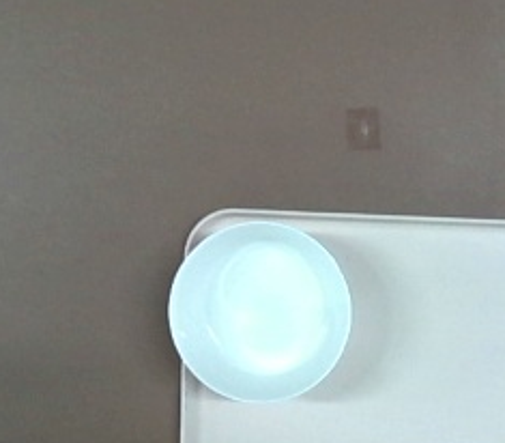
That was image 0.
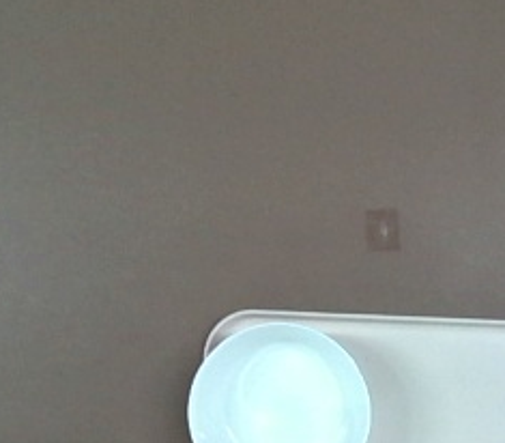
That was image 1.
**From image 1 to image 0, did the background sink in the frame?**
No.

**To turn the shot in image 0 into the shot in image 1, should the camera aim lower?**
No.

